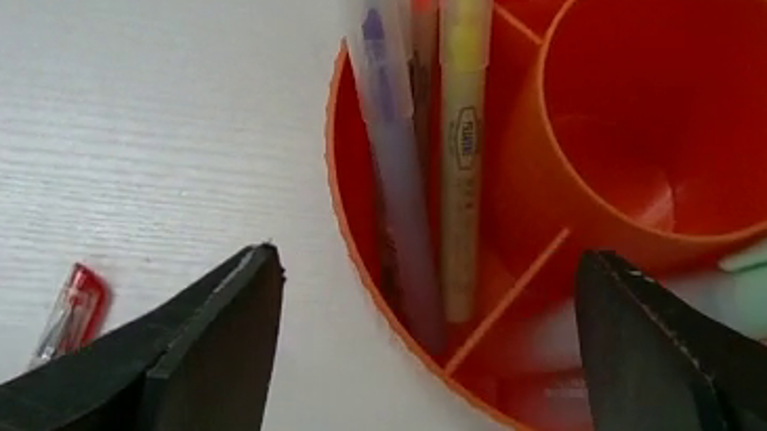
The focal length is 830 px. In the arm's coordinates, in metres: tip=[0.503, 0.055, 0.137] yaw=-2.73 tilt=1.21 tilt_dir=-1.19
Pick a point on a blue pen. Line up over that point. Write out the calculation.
Blue pen: pixel (404, 236)
Where the gripper would land: (410, 313)
Error right in the image ~ -0.002 m
Error up in the image ~ 0.015 m
Image right, in the arm's axes = (cos(yaw), sin(yaw)) = (cos(-2.73), sin(-2.73)) = (-0.916, -0.400)
Image up, in the arm's axes = (-sin(yaw), cos(yaw)) = (0.400, -0.916)
Move = error right * image right + error up * image up = -0.002 * (-0.916, -0.400) + 0.015 * (0.400, -0.916) = (0.008, -0.013) m
Target = tip + move = (0.503, 0.055) + (0.008, -0.013) = (0.511, 0.042) m
Length of the move = sqrt(0.008**2 + (-0.013)**2) = 0.015 m
Lined up before moving (within 0.02 m)? 0.015 < 0.02, so yes
